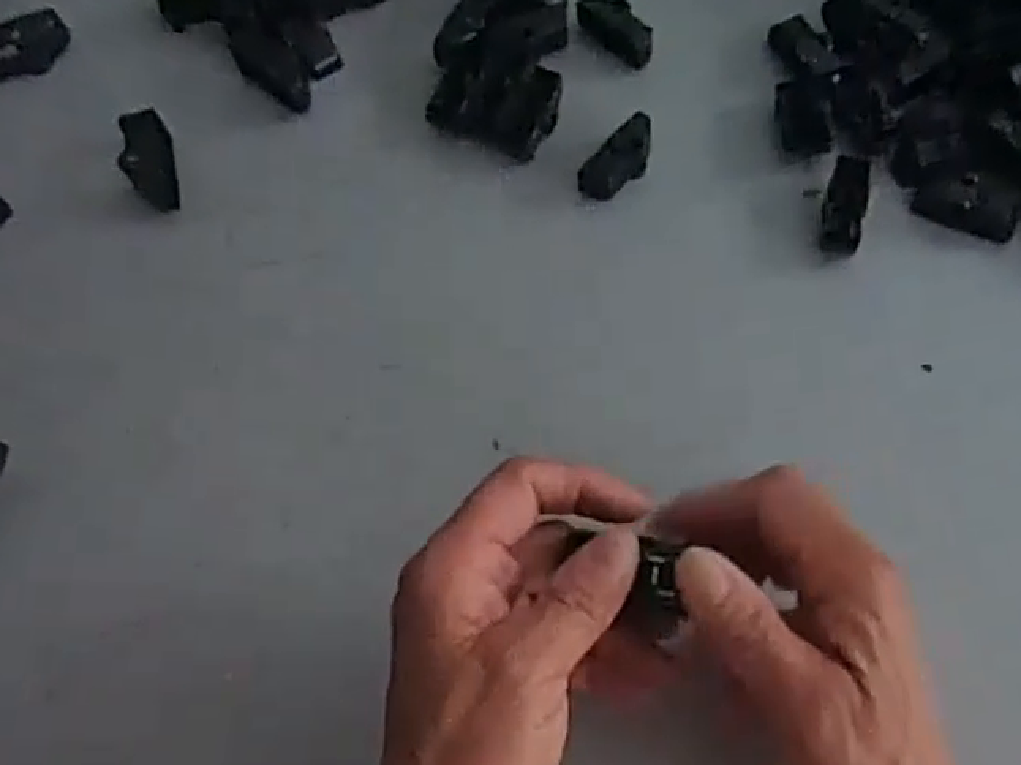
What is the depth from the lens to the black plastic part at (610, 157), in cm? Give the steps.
Edges: (579, 192), (651, 120)
True size parallel to the image plane ≈ 4.8 cm
Size in the image = √((651 − 579)² + (192 − 120)²) = 102 px
Focal length ≈ 970 px
Depth = focal length × true size ÷ size in the image = 970 × 4.8 ÷ 102 = 45.6 cm
